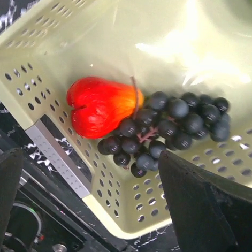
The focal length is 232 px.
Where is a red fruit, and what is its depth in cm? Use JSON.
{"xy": [100, 106], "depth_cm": 20.6}
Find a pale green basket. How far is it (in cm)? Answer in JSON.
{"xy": [213, 44], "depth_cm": 22.3}
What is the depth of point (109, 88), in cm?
21.1
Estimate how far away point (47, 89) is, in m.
0.234
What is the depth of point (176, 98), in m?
0.223
